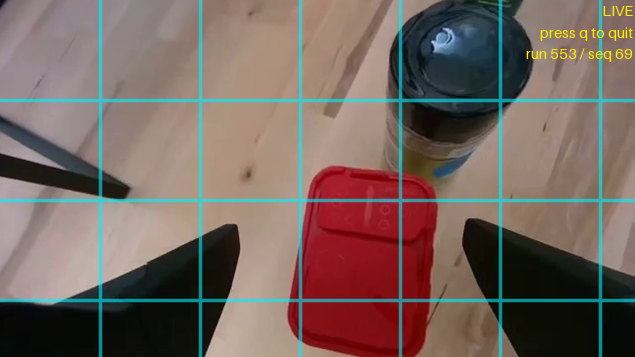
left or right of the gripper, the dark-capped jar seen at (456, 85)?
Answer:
right
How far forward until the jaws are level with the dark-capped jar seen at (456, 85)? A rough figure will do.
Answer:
1 centimetre
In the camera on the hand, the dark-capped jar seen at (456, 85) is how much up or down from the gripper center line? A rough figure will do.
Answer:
5 centimetres up
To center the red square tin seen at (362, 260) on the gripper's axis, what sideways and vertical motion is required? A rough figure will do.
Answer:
1 centimetre right; 1 centimetre down
